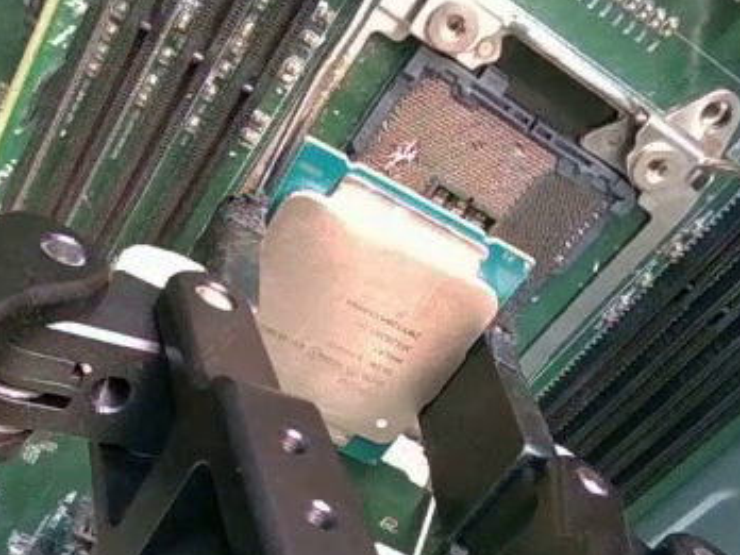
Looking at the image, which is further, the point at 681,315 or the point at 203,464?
the point at 681,315

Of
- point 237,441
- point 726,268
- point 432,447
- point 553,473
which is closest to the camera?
point 237,441

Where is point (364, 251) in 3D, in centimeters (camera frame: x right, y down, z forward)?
(-0.1, -0.4, 14.2)

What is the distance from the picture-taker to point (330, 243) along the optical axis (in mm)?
142

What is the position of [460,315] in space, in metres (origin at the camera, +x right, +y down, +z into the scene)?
(0.016, 0.007, 0.149)

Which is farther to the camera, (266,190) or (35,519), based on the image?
(35,519)

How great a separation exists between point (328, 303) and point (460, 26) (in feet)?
0.17

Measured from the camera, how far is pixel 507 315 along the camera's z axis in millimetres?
179

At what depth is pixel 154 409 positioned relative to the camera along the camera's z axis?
0.346ft

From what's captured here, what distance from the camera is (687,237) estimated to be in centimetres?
17.5

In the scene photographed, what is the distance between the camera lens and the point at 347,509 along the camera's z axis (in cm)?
7.8

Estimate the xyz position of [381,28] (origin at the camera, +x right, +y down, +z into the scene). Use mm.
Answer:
(2, -43, 150)

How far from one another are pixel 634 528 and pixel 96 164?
15.5 centimetres

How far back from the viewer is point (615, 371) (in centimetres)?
18.7

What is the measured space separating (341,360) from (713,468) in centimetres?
10.5

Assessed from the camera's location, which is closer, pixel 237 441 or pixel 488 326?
pixel 237 441

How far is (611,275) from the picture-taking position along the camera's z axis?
0.18 m

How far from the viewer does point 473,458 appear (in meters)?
0.14

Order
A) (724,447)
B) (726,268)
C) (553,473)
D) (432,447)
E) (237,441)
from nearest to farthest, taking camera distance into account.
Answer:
(237,441) < (553,473) < (432,447) < (726,268) < (724,447)

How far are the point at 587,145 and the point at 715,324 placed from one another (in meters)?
0.05

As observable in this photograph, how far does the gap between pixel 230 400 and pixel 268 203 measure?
68 millimetres

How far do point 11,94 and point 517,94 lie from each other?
0.09m

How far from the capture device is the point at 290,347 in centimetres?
15.0
